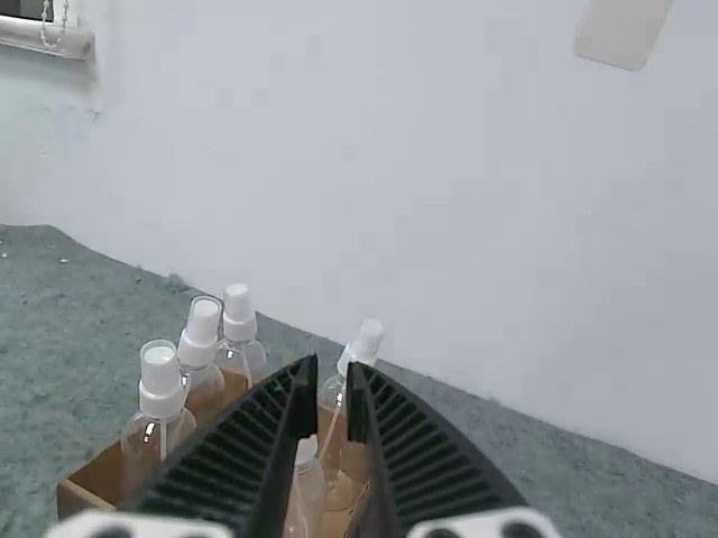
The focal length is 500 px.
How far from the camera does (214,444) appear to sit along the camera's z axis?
0.313 ft

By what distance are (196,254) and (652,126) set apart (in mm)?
546

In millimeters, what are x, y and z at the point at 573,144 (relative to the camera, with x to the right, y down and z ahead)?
(193, -120, 479)

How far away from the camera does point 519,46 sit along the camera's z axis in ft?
1.52

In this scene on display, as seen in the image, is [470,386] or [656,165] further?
[470,386]

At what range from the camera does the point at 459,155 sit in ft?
1.70

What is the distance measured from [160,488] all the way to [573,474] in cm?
52.7

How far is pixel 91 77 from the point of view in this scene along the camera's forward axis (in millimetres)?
632

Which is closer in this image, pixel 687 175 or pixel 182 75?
pixel 687 175

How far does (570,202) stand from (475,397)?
255 millimetres

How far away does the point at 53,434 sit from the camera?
38.4cm

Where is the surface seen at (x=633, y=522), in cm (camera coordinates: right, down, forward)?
(25.0, 24.0, 48.0)

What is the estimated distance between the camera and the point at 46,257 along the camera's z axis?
0.65 metres

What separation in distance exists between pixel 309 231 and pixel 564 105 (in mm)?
310

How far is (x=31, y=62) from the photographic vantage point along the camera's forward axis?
0.66 m

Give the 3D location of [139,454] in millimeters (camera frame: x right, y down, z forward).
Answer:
(-133, 106, 293)

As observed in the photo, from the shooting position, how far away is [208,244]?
26.31 inches

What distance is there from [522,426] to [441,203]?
0.27m

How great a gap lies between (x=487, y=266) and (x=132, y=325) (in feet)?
1.27

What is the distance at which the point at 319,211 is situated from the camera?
0.60 meters

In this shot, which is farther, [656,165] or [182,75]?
[182,75]
